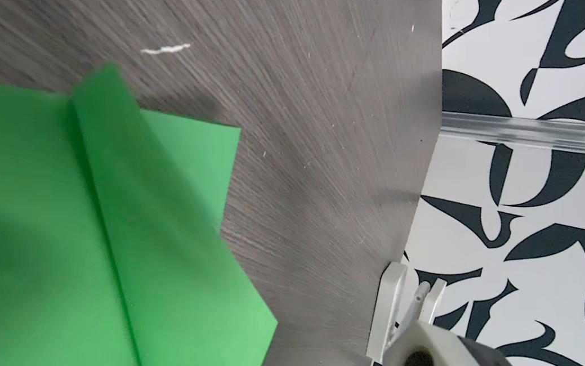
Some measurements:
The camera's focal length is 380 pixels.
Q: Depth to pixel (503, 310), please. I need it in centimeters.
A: 71.9 centimetres
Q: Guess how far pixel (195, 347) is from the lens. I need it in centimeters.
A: 13.0 centimetres
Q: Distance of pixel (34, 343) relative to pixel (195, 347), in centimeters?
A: 5.4 centimetres
